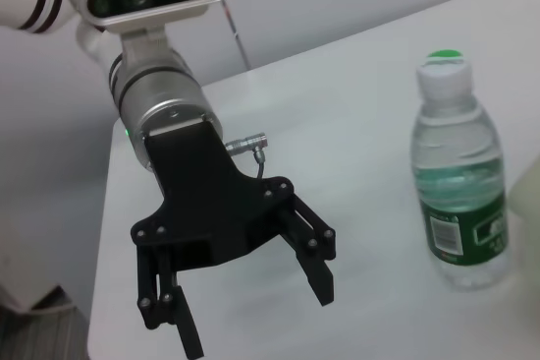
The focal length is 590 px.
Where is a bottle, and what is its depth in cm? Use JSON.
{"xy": [455, 149], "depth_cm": 36.9}
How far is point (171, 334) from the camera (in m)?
0.479
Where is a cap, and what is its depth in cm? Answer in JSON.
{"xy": [446, 79], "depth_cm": 34.4}
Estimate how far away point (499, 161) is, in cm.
38.0
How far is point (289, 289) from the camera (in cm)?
48.3
